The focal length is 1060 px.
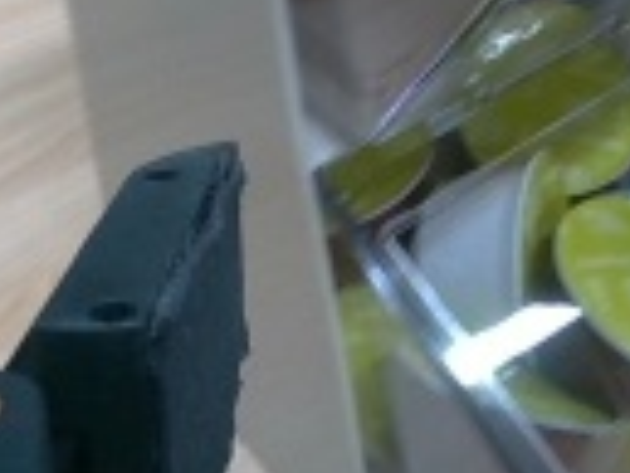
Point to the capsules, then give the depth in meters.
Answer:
(573,256), 0.230 meters

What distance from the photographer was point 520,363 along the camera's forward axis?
207 mm

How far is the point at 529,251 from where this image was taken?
235 millimetres

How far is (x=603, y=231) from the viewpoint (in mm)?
239

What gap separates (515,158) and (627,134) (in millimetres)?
49

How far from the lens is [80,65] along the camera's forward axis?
265mm

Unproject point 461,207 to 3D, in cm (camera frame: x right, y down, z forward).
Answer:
(3.2, -0.7, 22.9)

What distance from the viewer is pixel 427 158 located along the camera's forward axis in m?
0.229

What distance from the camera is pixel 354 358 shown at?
0.771 ft

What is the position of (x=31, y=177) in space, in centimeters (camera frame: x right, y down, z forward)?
(-9.9, -2.1, 37.4)

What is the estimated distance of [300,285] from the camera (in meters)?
0.224

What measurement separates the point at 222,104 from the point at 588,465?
0.100m

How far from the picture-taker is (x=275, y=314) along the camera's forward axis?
0.788ft
